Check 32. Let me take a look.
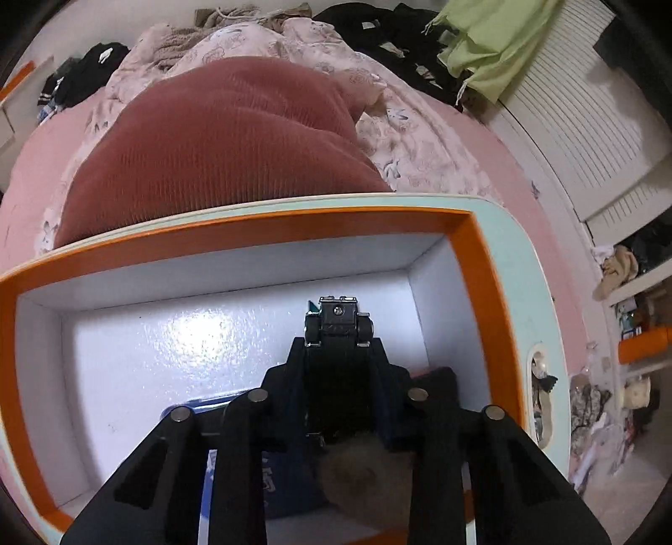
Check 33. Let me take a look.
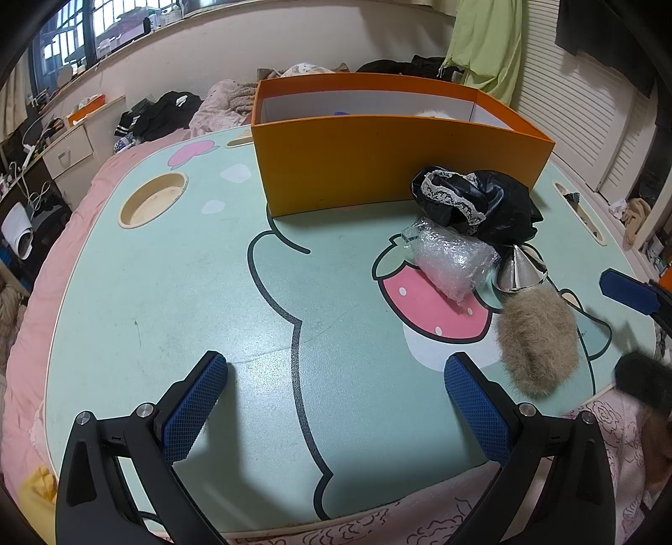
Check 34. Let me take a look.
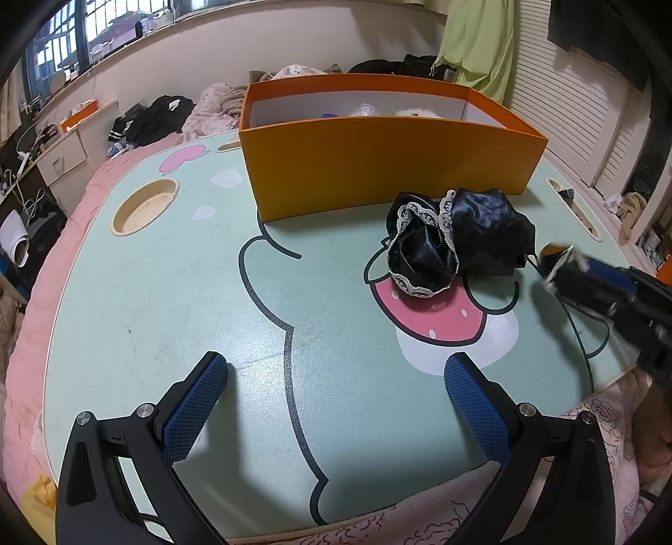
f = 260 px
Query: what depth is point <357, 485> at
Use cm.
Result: 8.5 centimeters.
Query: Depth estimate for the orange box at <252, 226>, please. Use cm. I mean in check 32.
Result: 8.2 centimeters.
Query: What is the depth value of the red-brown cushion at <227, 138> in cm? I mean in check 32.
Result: 13.2 centimeters.
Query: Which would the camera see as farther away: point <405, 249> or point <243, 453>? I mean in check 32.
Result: Point <405, 249>.
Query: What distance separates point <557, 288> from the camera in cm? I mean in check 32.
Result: 50.1 centimeters.
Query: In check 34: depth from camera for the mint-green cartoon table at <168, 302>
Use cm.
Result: 13.6 centimeters.
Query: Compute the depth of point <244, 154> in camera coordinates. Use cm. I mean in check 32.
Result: 13.8 centimeters.
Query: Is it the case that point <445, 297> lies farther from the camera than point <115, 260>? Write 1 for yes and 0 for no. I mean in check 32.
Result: 1
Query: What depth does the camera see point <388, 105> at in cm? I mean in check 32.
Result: 50.9 centimeters.
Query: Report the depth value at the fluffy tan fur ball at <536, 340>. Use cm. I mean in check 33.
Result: 9.3 centimeters.
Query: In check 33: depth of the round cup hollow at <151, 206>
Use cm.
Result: 19.3 centimeters.
